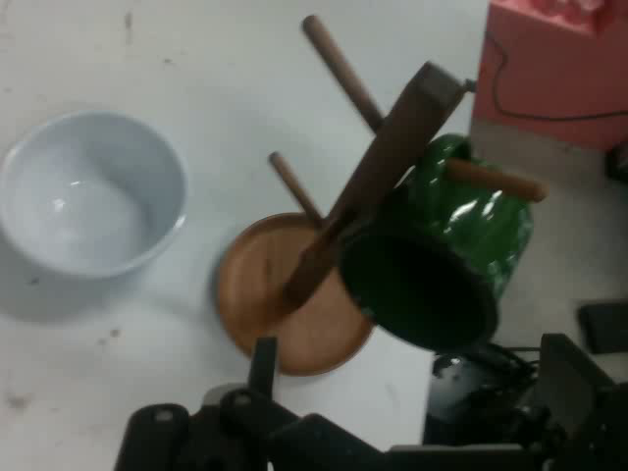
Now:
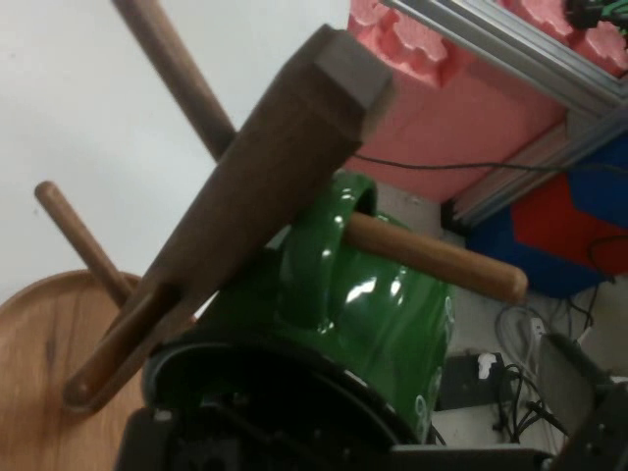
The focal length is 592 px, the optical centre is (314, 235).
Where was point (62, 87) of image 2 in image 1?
[263, 83]
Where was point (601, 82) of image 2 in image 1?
out of view
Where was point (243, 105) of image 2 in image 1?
[397, 81]
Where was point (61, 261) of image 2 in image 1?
[273, 206]
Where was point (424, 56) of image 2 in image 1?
[578, 7]
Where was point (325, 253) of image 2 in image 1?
[432, 181]
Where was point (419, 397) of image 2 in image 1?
[491, 263]
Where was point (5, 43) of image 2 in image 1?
[224, 54]
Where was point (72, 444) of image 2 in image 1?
[285, 328]
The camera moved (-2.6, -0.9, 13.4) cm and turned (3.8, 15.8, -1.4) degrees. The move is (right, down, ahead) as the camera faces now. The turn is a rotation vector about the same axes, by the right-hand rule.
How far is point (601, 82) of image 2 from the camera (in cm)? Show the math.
Same point in image 1: out of view, so can't triangulate
Estimated depth ~ 101.5 cm
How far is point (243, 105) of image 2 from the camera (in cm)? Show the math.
Same point in image 1: (397, 81)
Lens distortion: small
Without the rotation = (397, 81) rotated by (-3.8, -15.8, 1.4) degrees = (236, 123)
Parallax in y = 123 - 105 = 18 px
Pixels from centre = 123 - 235 = -112 px
Depth = (focal length * move down - pixels from centre * move ahead) / parallax = (592 * (-0.9) - (-112) * 13.4) / 18 = (-532.8 - (-1500.8)) / 18 = 968 / 18 = 53.8 cm
